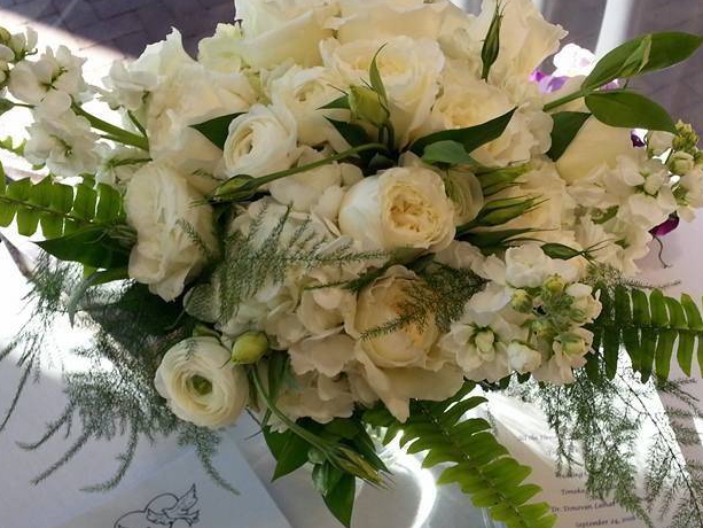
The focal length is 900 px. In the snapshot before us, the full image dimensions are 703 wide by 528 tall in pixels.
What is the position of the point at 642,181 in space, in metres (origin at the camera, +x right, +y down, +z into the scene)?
(0.22, -0.06, 0.66)

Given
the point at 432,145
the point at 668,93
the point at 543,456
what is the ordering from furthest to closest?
the point at 668,93
the point at 543,456
the point at 432,145

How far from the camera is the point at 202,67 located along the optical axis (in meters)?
0.71

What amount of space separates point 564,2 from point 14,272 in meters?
1.14

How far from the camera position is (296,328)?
0.65m

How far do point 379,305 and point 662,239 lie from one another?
0.62m

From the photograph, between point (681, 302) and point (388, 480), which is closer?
point (681, 302)

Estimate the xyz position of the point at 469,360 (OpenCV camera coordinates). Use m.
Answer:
(0.08, 0.07, 0.61)

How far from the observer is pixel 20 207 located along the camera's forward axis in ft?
2.21

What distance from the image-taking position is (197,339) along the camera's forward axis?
681 millimetres

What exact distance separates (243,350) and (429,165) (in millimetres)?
186

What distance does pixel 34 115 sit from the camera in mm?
691

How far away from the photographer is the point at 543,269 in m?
0.57

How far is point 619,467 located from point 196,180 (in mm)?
422

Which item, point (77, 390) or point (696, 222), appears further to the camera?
point (696, 222)

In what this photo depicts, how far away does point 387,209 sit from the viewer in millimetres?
601

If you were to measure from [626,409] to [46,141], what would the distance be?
0.53 m

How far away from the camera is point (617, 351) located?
0.72 meters

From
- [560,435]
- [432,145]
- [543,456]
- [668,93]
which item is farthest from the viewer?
[668,93]

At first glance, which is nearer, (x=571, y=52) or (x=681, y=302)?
(x=681, y=302)

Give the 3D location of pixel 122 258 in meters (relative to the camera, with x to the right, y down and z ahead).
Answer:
(-0.18, 0.00, 0.71)

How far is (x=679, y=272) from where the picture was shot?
3.63ft

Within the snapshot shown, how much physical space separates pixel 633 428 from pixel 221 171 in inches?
16.3
